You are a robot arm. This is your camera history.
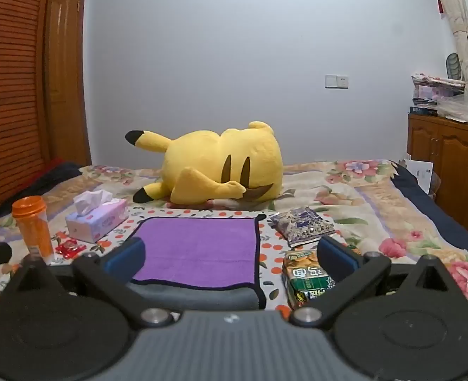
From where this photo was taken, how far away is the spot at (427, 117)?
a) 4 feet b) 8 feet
a
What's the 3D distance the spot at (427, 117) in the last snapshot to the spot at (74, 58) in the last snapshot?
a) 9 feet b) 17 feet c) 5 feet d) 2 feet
a
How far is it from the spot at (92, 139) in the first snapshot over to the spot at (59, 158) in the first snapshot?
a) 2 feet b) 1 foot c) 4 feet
c
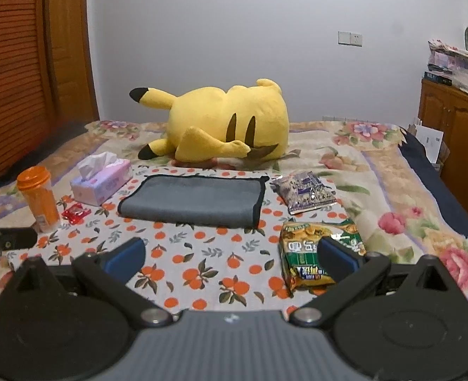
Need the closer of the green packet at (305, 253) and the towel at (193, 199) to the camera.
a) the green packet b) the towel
a
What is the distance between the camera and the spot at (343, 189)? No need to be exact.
2 feet.
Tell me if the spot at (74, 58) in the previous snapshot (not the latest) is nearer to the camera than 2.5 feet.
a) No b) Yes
a
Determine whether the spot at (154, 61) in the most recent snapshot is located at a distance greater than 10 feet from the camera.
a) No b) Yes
a
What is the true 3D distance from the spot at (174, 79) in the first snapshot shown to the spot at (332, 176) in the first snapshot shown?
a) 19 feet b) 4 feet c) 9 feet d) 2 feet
b
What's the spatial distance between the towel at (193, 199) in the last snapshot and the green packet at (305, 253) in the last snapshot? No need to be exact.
1 foot.
